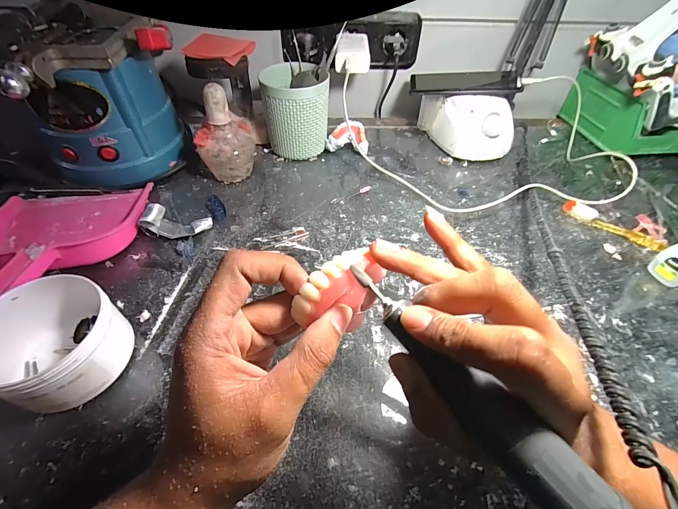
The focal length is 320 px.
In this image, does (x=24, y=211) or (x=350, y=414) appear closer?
(x=350, y=414)

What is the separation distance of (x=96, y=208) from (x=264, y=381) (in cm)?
37.5

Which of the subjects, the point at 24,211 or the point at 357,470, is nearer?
the point at 357,470

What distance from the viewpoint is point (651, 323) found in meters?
0.321

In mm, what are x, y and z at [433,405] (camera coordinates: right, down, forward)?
(43, 68, 146)

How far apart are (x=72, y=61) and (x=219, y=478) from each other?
41.8 cm

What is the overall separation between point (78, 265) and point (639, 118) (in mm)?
759

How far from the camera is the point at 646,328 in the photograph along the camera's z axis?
1.039 ft

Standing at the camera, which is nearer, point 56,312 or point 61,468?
point 61,468

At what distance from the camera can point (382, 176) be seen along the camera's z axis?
0.471 metres

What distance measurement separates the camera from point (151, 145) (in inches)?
16.74

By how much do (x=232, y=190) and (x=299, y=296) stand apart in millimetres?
317

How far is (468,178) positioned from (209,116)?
1.191 ft

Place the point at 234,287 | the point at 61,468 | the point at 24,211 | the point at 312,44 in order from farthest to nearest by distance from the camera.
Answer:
the point at 312,44 > the point at 24,211 > the point at 61,468 > the point at 234,287

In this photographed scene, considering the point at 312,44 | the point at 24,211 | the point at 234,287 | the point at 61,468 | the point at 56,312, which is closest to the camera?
the point at 234,287

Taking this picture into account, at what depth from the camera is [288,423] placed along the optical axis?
15.0 cm

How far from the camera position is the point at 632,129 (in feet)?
1.604

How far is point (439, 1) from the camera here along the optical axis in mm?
1664

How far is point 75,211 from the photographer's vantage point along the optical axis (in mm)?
392

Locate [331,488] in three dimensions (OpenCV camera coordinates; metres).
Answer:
(-0.005, 0.163, 0.226)

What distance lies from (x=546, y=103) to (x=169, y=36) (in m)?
0.648

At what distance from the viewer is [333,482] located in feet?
0.749

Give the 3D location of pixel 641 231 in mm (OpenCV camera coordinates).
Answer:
(378, -29, 405)
